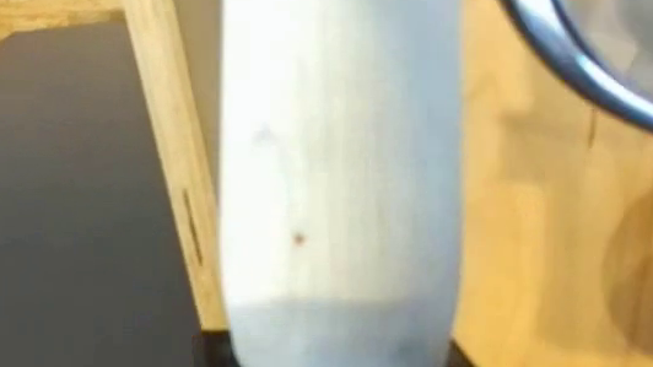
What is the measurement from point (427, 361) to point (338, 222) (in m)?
0.03

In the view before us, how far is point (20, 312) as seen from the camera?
53.8 cm

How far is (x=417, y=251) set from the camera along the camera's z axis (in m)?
0.14

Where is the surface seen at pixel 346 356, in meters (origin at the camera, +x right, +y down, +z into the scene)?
(0.003, 0.027, 0.141)

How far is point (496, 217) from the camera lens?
302 mm

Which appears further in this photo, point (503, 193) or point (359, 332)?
point (503, 193)

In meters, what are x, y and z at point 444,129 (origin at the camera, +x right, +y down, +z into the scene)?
(0.017, -0.008, 0.145)

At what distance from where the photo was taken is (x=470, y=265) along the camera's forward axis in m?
0.31

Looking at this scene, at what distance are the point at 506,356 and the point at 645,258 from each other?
5.9cm

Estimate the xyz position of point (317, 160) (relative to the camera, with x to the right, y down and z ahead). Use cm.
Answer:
(-0.2, -0.3, 13.7)

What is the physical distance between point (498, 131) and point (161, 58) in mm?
122

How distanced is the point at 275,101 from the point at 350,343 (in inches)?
1.53

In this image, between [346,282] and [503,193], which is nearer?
[346,282]

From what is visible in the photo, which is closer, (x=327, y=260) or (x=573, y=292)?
(x=327, y=260)

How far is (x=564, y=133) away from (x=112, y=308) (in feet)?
1.08

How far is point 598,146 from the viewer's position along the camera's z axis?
28.5cm

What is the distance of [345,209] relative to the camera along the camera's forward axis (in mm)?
138

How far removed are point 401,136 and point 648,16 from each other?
137 millimetres

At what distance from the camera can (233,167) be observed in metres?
0.14

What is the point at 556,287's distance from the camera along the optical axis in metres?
0.31

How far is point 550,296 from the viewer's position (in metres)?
0.31
